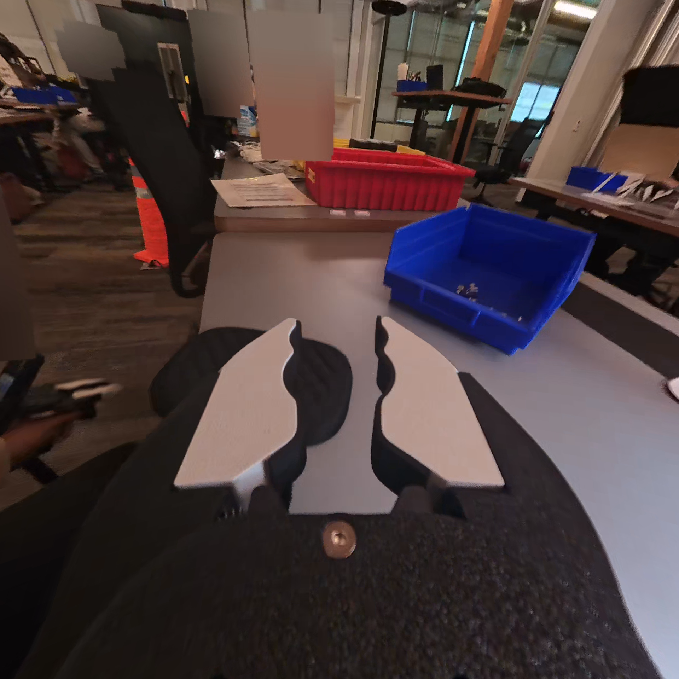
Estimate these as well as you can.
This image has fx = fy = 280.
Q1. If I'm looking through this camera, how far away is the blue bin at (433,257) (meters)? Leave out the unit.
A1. 0.521

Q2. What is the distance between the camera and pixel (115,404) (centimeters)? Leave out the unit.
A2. 111.5

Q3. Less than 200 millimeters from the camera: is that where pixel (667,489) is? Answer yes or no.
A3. No

